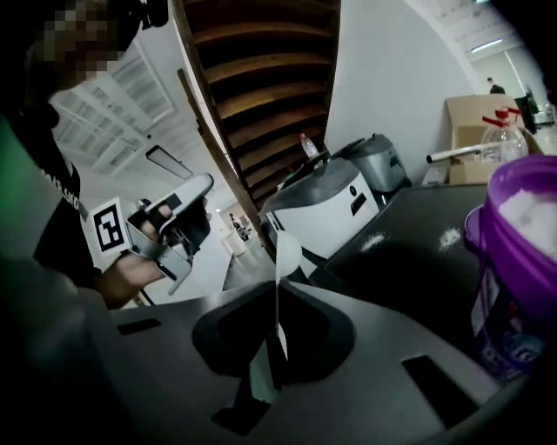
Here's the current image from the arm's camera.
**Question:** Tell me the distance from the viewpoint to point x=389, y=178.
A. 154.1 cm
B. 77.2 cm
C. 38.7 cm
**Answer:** B.

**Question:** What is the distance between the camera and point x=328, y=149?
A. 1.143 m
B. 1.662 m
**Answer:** B.

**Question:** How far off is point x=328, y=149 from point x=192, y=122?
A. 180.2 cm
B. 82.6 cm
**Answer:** A.

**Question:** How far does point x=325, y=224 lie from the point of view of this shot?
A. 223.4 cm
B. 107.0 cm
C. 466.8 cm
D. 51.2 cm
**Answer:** D.

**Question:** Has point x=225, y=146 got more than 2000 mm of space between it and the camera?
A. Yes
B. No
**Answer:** B.

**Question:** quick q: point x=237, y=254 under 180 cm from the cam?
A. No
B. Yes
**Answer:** A.

